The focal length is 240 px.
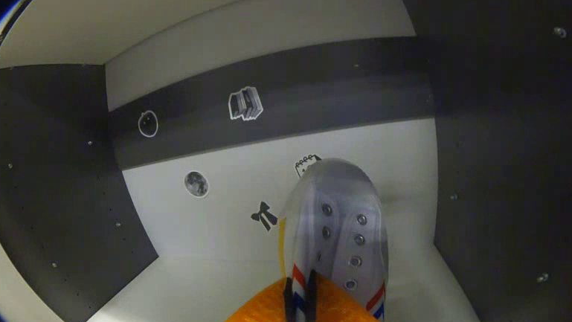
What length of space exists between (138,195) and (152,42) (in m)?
0.284

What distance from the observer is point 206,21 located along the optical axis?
0.859ft

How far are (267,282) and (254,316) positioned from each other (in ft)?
0.745

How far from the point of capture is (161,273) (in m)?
0.324

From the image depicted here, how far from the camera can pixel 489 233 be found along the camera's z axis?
0.139m

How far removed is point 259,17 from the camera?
25.1cm

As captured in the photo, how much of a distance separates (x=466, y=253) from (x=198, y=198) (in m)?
0.352

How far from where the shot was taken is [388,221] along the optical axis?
0.938 ft

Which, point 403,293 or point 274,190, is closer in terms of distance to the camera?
point 403,293

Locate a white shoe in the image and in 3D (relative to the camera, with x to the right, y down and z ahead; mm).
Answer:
(335, 231), at (32, 52, 145)

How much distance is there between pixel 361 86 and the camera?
0.829 feet

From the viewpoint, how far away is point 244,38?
0.855ft

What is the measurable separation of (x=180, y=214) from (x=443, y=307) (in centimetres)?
38.6

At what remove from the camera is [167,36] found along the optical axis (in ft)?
0.899

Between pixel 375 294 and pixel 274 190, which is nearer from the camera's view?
pixel 375 294

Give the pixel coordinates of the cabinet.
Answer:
(529, 164)

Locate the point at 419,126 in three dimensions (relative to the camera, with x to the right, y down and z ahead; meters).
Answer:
(0.159, -0.049, 0.250)

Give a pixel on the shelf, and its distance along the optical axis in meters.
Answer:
(180,290), 0.277 meters

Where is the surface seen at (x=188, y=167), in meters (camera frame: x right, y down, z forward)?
(-0.137, 0.009, 0.314)

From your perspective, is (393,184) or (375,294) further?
(393,184)
